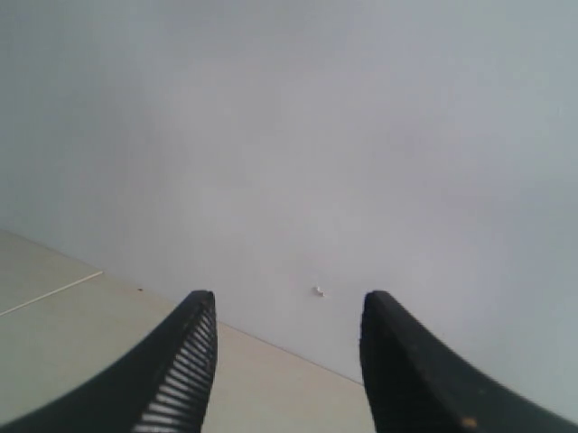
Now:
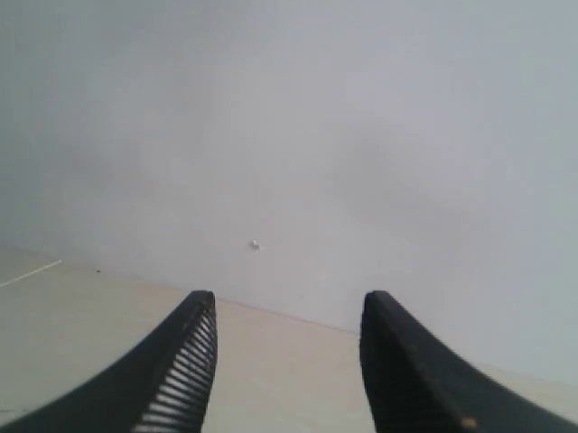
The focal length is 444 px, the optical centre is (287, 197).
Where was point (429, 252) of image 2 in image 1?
[541, 339]
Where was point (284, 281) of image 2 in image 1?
[348, 338]
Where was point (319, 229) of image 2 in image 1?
[399, 288]
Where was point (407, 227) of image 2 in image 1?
[516, 306]
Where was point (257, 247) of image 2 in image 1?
[321, 295]
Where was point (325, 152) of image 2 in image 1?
[419, 202]
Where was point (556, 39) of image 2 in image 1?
out of view
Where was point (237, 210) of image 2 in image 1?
[301, 251]
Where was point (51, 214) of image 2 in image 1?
[96, 222]
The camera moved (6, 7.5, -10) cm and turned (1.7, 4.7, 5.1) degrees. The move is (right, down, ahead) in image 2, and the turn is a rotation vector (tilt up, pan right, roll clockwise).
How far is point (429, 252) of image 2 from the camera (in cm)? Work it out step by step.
In image 1: (541, 339)
Lens distortion: small
With the camera's turn undone = (541, 339) rotated by (-1.7, -4.7, -5.1) degrees = (508, 326)
Disparity in x = 508 - 429 = 79 px
Pixels from centre = 508 - 287 = 221 px
Depth = (focal length · move right - pixels from centre · move ahead) / disparity = (444 · 6 - 221 · (-10)) / 79 = (2664 - (-2210)) / 79 = 4874 / 79 = 61.7 cm
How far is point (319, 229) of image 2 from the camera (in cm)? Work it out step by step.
In image 1: (399, 288)
Lens distortion: small
With the camera's turn undone = (399, 288) rotated by (-1.7, -4.7, -5.1) degrees = (370, 291)
Disparity in y = 291 - 229 = 62 px
Pixels from centre = 291 - 197 = 94 px
Depth = (focal length · move down - pixels from centre · move ahead) / disparity = (444 · 7.5 - 94 · (-10)) / 62 = (3330 - (-940)) / 62 = 4270 / 62 = 68.9 cm
